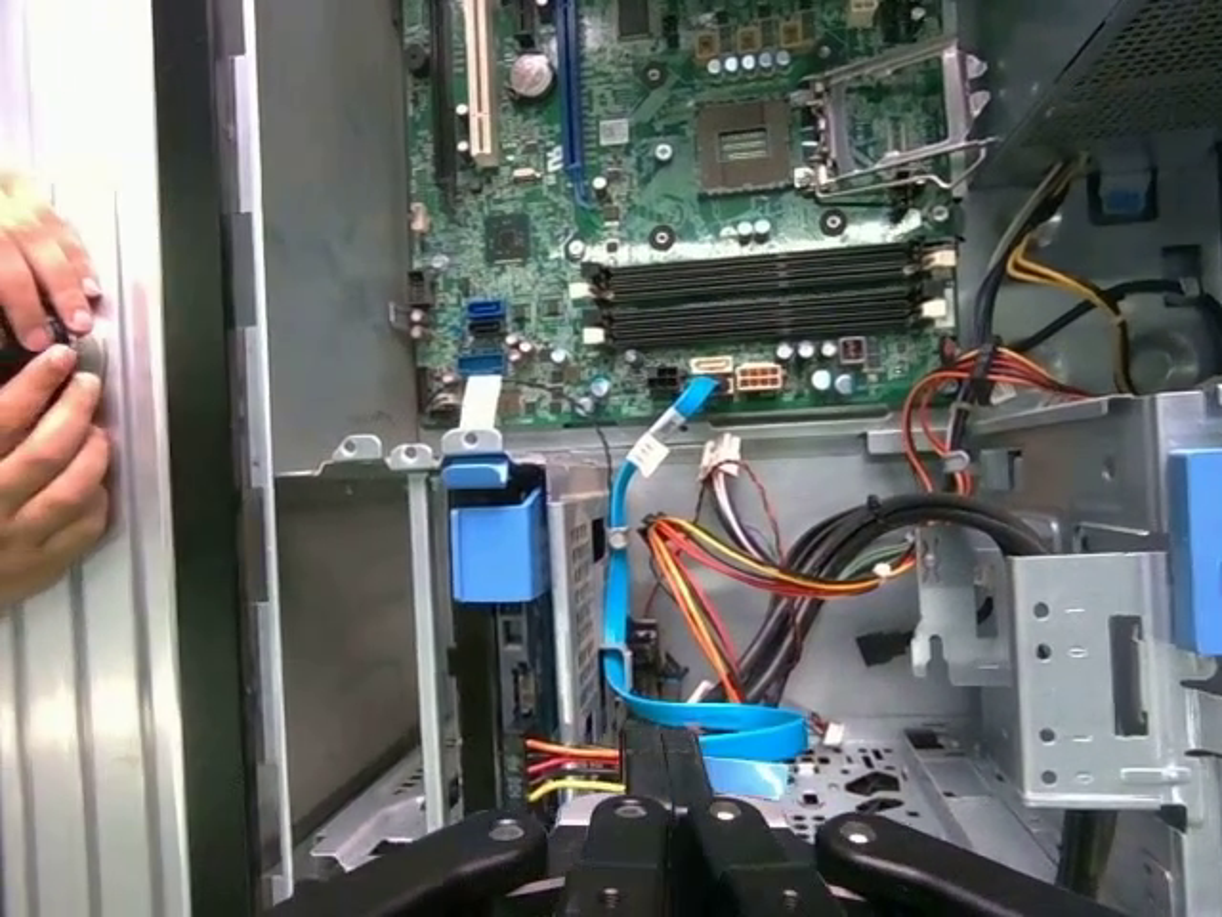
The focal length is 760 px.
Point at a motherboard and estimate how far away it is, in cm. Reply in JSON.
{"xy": [669, 190], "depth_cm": 34.3}
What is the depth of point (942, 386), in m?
0.32
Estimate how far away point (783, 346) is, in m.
0.32
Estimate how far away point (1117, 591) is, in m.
0.18
